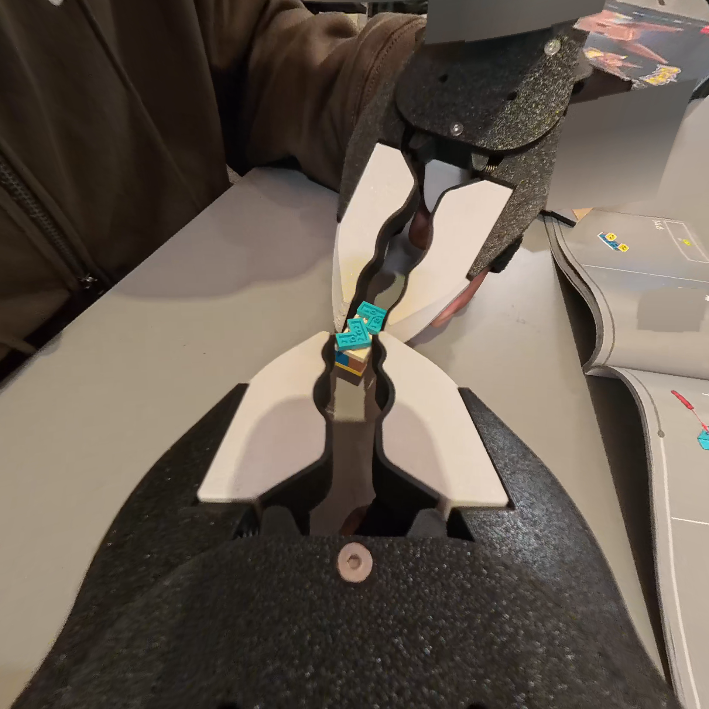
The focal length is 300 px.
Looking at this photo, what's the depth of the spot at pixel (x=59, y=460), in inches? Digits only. 6
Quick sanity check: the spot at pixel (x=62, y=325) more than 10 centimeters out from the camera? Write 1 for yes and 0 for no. 1
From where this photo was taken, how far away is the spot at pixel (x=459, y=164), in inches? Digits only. 6
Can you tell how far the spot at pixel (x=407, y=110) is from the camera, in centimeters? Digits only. 13
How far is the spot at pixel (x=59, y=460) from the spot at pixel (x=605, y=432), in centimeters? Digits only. 30
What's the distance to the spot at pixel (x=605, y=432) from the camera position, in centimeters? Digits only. 17
